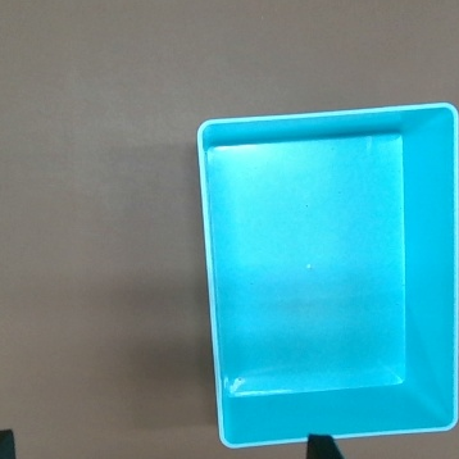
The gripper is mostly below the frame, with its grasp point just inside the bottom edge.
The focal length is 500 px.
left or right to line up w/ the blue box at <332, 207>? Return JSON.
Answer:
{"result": "right"}
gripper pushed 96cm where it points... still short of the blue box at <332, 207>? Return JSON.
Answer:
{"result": false}
